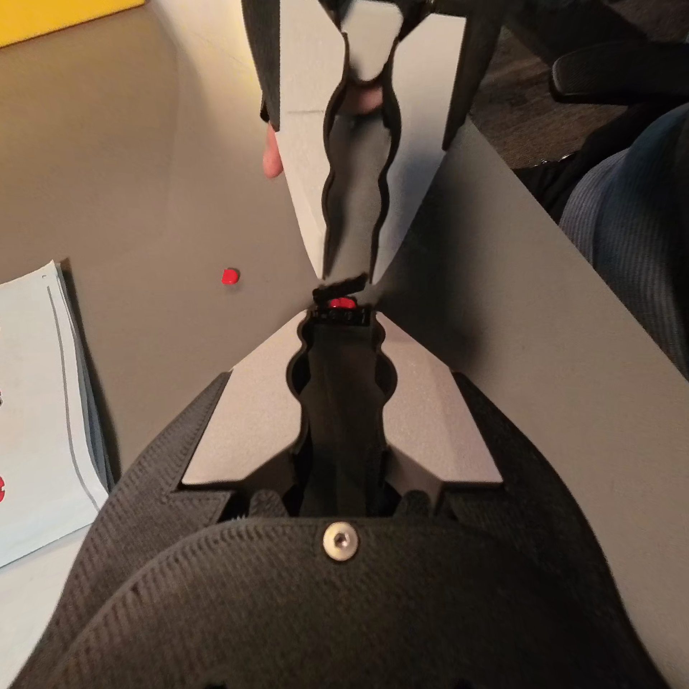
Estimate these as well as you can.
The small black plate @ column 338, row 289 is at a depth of 6.2 in.
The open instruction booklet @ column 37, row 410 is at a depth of 5.2 in.
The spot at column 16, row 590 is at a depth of 4.4 in.
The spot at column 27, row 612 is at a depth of 4.3 in.
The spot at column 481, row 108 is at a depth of 46.0 in.
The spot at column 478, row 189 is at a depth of 7.1 in.
